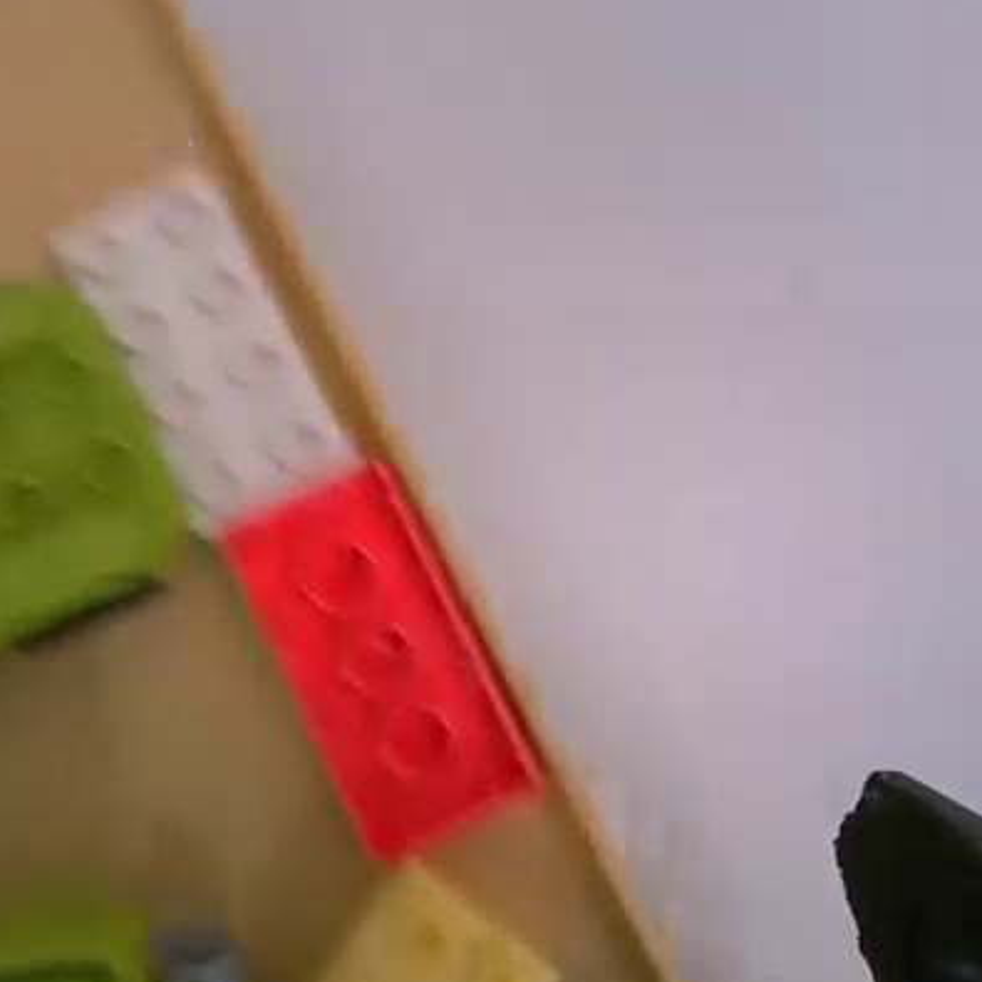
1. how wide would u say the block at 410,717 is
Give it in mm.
33 mm
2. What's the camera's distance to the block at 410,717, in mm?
171 mm
